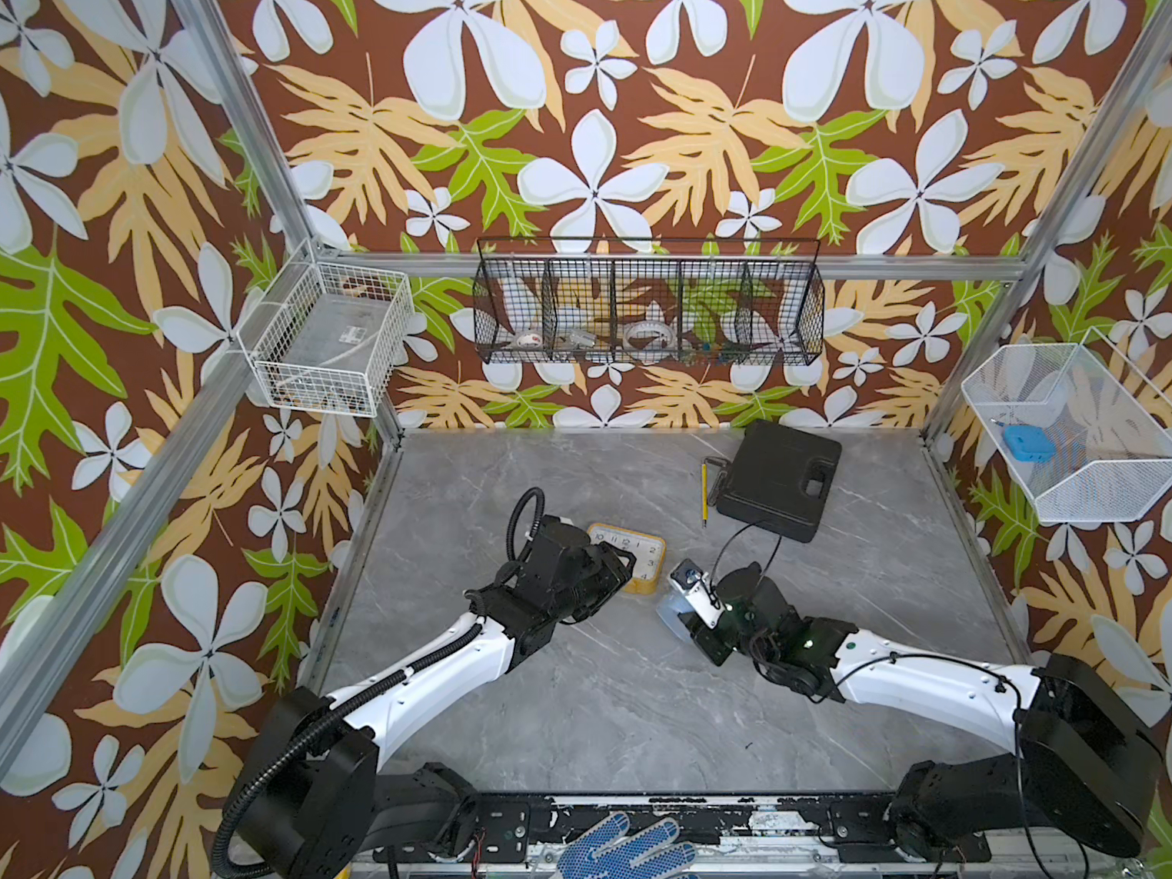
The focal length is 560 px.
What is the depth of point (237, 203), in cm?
79.1
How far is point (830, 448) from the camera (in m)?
1.14
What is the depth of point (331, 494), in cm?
102.9
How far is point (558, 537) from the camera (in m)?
0.66
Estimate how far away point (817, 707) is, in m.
0.87
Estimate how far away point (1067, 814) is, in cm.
44.6
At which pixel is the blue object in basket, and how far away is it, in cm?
(1026, 442), 84.9 cm
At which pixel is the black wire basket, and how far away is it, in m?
(615, 300), 0.982 m
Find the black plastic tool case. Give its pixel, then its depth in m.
(777, 479), 1.069 m
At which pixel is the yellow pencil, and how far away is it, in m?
(705, 475), 1.152 m
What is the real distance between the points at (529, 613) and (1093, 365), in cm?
86.0
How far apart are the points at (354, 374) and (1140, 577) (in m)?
1.08
